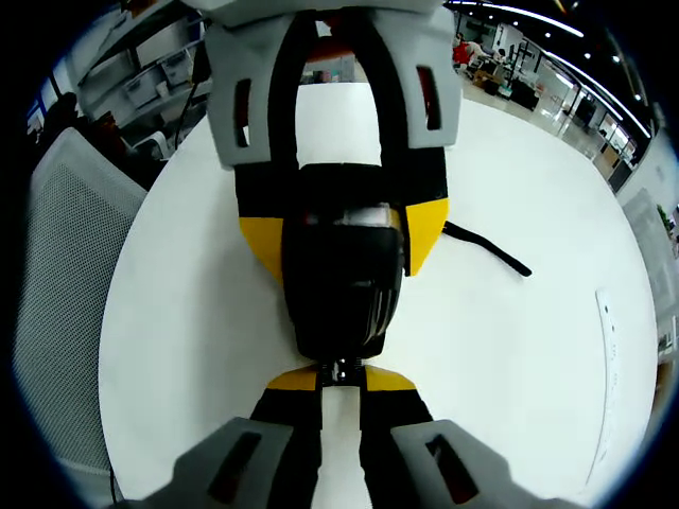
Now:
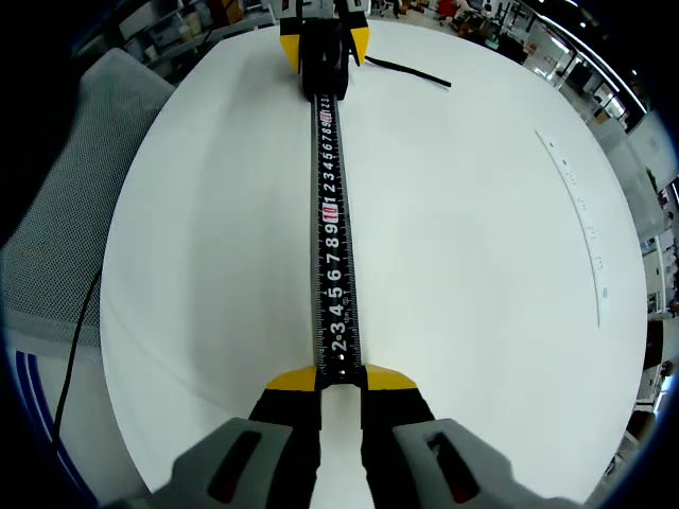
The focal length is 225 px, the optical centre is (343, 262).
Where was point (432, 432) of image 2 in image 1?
on the gripper
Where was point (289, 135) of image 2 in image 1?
hidden
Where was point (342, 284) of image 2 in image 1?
out of view
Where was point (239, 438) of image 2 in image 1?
on the gripper
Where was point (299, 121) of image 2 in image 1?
hidden
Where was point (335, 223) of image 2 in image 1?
out of view
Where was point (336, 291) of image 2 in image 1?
out of view
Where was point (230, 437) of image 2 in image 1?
on the gripper
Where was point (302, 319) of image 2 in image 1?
out of view
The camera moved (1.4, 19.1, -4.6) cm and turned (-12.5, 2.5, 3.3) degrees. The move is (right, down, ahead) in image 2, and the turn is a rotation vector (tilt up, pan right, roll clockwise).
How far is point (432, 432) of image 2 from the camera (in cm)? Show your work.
Same point in image 1: it moves with the camera, so can't triangulate
Depth ≈ 5.0 cm
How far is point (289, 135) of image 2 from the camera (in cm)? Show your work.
Same point in image 1: hidden, so can't triangulate
Depth ≈ 17.0 cm
